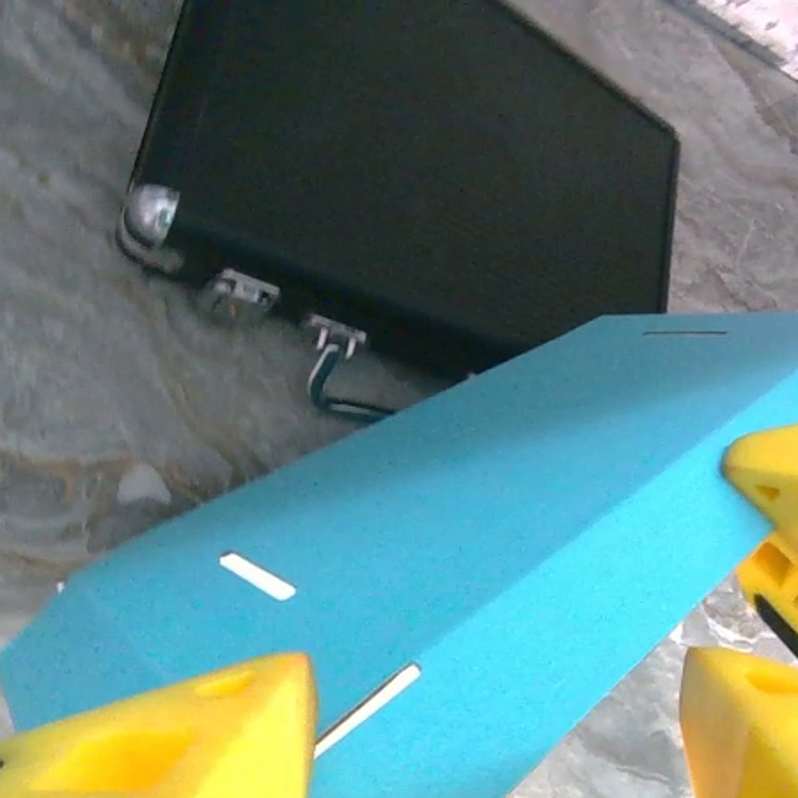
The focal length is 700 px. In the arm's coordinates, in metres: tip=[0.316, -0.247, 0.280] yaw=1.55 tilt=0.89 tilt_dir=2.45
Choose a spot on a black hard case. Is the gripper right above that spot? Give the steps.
Black hard case: pixel (412, 164)
Spot straight below the gripper: (374, 662)
Offset right in the image: about 0.089 m
Offset up in the image: about 0.206 m
Image right, in the arm's axes = (cos(yaw), sin(yaw)) = (cos(1.55), sin(1.55)) = (0.021, 1.000)
Image up, in the arm's axes = (-sin(yaw), cos(yaw)) = (-1.000, 0.021)
Move = offset right * image right + offset up * image up = 0.089 * (0.021, 1.000) + 0.206 * (-1.000, 0.021) = (-0.204, 0.093) m
Target = tip + move = (0.316, -0.247) + (-0.204, 0.093) = (0.112, -0.154) m
Length of the move = sqrt((-0.204)^2 + 0.093^2) = 0.224 m
Lined up (within 0.02 m)? 0.224 >= 0.02, so no
